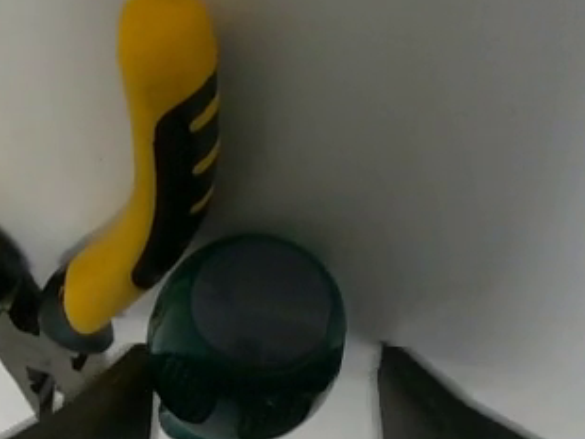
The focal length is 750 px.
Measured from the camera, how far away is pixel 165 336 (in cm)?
12.3

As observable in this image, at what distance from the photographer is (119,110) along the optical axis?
4.56 inches

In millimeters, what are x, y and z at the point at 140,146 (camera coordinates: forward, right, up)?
(103, -21, 10)

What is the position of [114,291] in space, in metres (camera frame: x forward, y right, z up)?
(0.133, -0.032, -0.013)

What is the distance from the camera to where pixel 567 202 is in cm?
11.1

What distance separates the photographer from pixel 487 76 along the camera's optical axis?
0.318 ft

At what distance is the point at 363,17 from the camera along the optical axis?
0.309 feet

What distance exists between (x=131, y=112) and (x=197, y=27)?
15 mm

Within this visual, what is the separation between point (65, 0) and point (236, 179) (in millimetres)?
38

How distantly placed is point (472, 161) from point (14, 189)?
0.274ft

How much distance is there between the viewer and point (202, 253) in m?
0.12

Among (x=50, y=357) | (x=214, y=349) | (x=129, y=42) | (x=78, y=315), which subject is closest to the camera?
(x=129, y=42)

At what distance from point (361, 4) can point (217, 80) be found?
0.03 meters

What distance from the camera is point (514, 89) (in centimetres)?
9.8

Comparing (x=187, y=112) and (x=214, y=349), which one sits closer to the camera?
(x=187, y=112)

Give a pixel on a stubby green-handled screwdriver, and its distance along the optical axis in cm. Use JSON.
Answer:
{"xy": [250, 326], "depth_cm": 12.1}

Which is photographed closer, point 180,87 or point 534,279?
point 180,87

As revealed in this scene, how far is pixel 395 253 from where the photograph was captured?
12.9 cm
